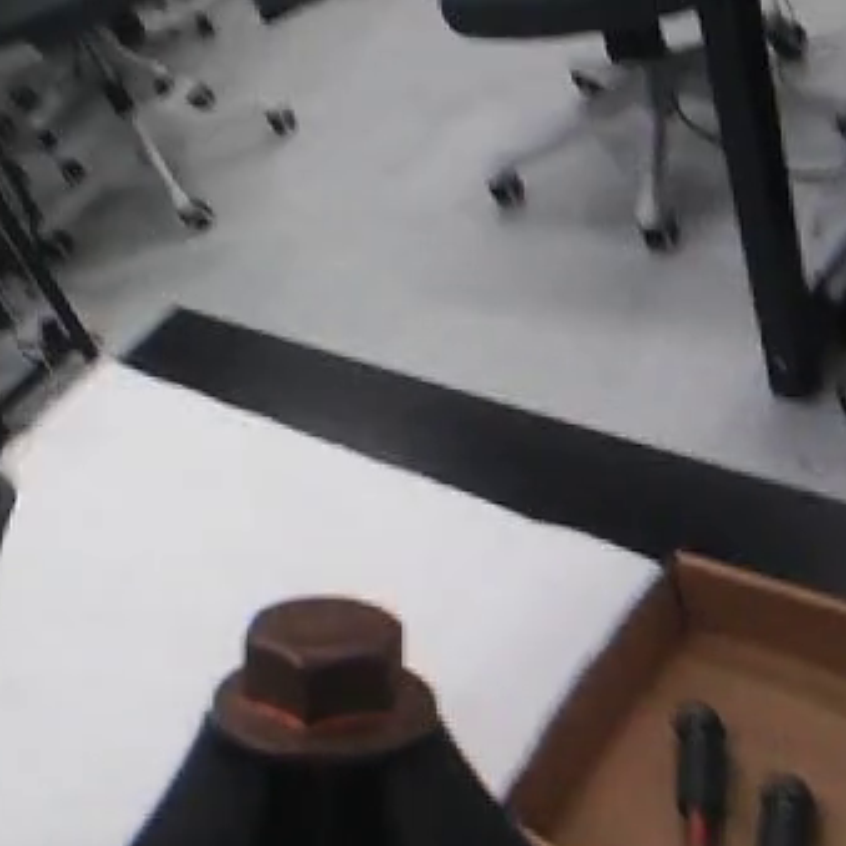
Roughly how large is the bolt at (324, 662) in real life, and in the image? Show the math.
Actual size ≈ 1.3 cm
Edges: (245, 662), (403, 662)
Size in pixels = 403 - 245 = 158 px
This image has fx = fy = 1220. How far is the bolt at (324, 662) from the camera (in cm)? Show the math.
Distance from the camera = focal length × actual size / size in pixels = 1220 × 1.3 / 158 = 10.0 cm
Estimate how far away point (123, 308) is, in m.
2.63
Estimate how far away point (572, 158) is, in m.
2.39
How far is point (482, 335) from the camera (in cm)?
207.9
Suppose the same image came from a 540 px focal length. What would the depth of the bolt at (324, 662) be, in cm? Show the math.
Distance from the camera = focal length × actual size / size in pixels = 540 × 1.3 / 158 = 4.4 cm
